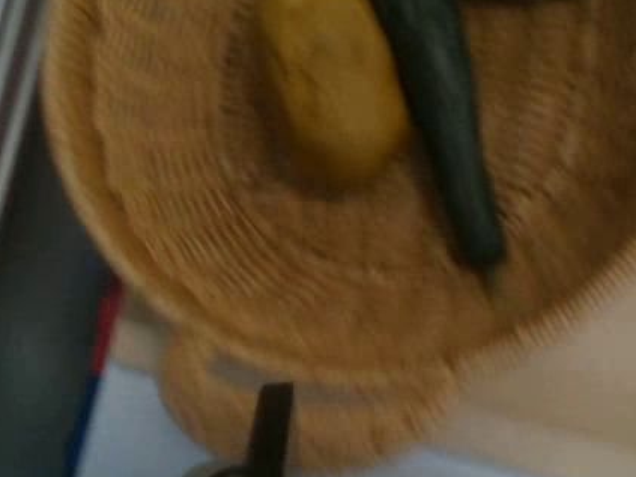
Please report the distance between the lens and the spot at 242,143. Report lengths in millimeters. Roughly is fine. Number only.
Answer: 424
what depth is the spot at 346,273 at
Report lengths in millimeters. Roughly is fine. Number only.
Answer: 397
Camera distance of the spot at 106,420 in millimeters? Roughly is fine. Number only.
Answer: 425
